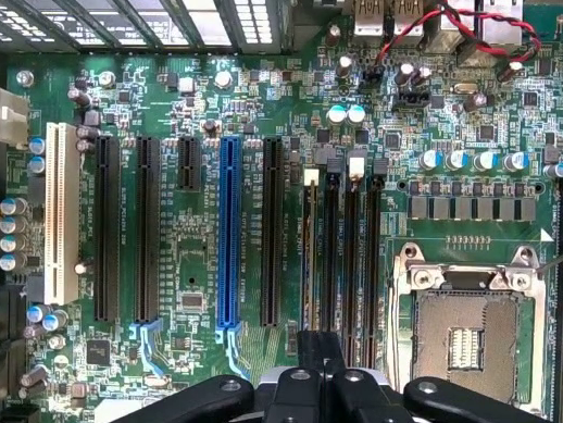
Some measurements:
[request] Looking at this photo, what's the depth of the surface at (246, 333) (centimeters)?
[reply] 21.1 cm
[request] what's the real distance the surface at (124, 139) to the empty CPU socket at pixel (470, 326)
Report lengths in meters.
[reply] 0.193 m
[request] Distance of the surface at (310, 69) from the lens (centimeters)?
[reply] 21.2 cm
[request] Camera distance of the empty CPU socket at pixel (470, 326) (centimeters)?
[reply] 20.5 cm
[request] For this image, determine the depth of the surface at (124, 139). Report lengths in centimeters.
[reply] 21.4 cm
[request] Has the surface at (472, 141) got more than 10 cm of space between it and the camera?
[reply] yes
